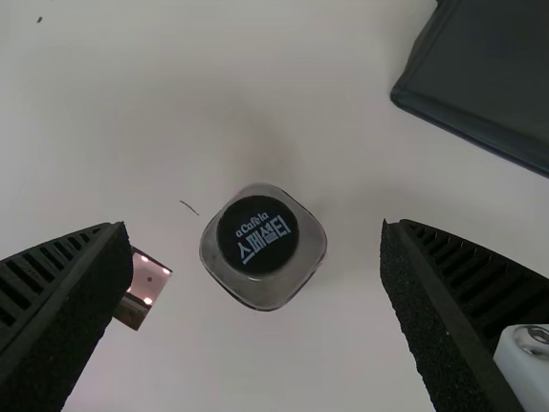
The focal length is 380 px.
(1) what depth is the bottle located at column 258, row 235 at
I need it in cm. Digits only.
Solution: 17.3
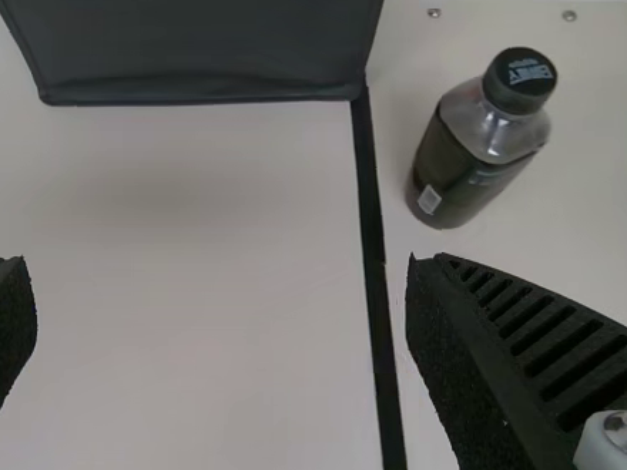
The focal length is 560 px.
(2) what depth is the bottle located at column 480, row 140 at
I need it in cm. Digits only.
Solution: 37.6
